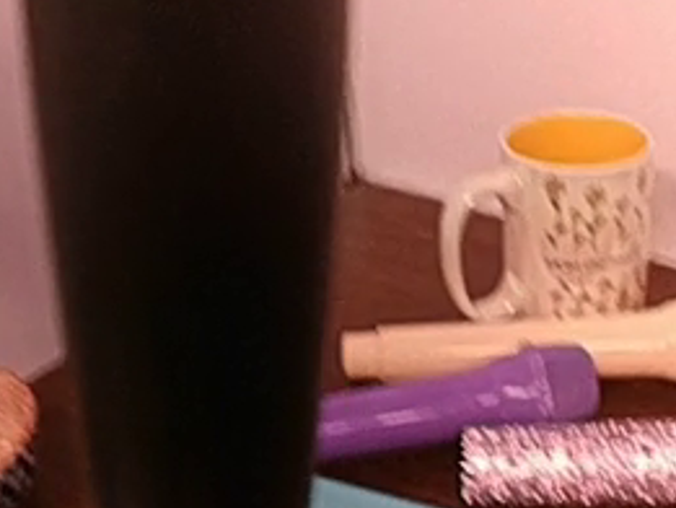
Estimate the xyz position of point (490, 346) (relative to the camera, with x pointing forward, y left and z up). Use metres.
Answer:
(0.472, -0.083, -0.049)

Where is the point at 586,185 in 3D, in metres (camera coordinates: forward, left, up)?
(0.449, -0.131, 0.036)

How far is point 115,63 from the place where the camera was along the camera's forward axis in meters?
0.031

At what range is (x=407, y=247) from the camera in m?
0.645

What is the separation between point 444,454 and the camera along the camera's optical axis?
1.459 feet

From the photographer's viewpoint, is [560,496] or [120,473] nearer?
[120,473]

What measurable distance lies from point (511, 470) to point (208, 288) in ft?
1.234

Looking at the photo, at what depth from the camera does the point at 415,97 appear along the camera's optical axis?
717 millimetres

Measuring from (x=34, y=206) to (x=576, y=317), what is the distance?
0.363m

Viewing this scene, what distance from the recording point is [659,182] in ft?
1.960

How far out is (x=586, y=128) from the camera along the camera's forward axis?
51.1cm

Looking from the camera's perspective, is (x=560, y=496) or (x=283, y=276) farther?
(x=560, y=496)

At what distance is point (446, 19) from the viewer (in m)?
0.662

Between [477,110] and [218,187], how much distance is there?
0.666m

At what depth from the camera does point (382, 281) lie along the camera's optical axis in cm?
60.8

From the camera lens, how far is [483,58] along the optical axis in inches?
25.82

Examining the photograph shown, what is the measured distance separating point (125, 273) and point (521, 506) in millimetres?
402

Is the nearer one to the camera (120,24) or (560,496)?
(120,24)

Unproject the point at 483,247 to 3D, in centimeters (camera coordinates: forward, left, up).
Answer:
(63.0, -10.5, 0.5)

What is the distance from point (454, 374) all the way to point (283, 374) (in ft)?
1.341

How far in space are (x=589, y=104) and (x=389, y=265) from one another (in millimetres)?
185
